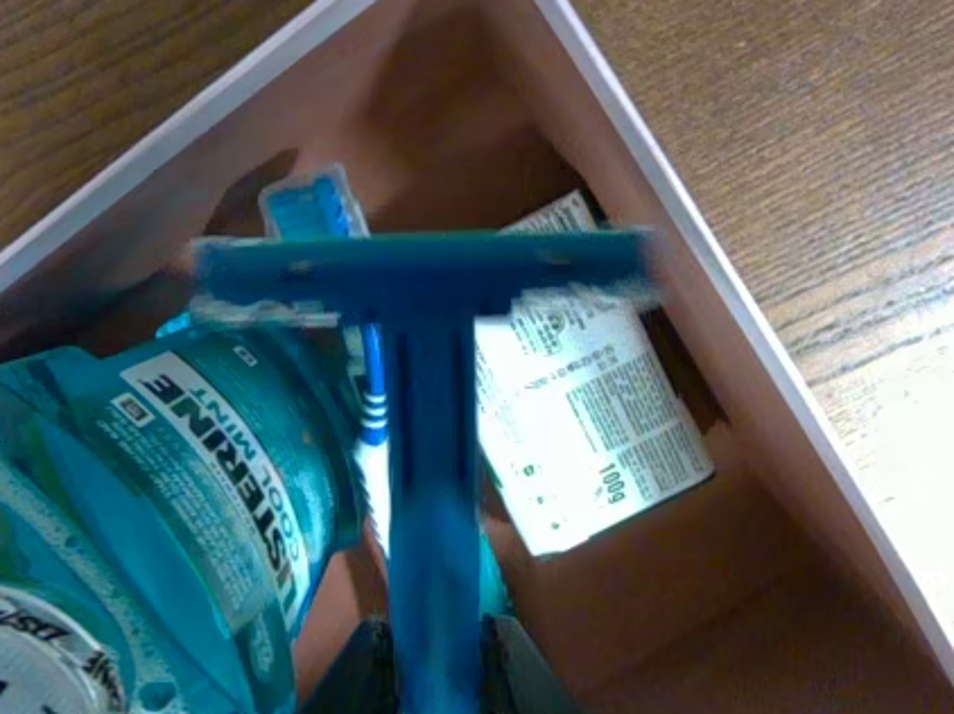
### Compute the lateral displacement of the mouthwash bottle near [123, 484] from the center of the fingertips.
Left: 4.4 cm

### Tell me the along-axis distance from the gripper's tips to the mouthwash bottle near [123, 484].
About 1.5 cm

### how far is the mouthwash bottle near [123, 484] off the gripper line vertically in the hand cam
Up: 1.7 cm

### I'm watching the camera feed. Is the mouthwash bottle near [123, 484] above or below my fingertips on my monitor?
Above

